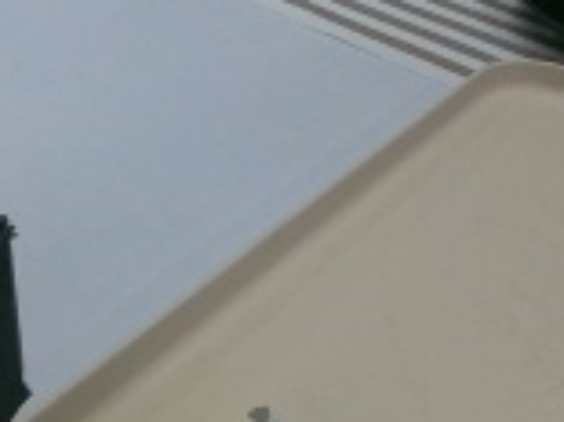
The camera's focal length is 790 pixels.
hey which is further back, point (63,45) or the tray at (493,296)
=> Point (63,45)
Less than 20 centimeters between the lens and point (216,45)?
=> Nope
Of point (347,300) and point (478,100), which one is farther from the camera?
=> Point (478,100)
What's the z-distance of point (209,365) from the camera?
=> 23.4 centimeters
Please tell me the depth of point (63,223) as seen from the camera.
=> 28.4 centimeters
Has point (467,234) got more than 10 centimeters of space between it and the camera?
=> Yep
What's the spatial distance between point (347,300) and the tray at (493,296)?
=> 5.0 centimeters
